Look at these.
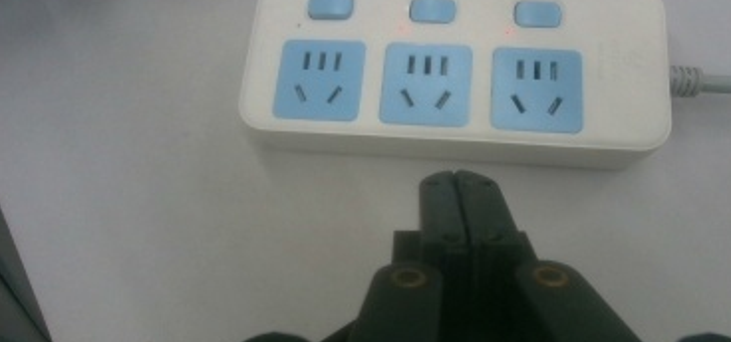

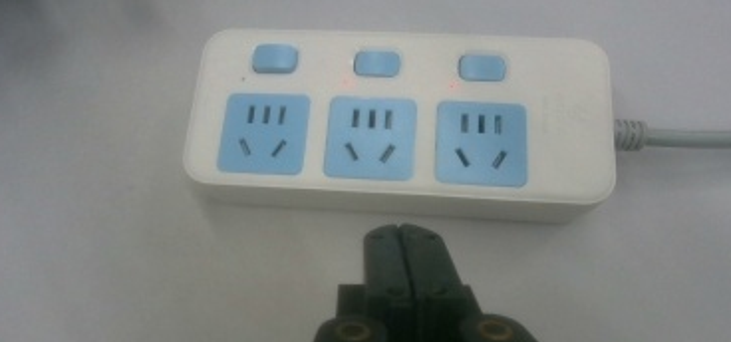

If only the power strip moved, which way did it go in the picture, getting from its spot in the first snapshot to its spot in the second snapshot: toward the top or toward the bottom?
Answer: Toward the bottom.
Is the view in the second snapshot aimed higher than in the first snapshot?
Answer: Yes.
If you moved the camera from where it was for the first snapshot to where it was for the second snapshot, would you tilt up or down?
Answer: Up.
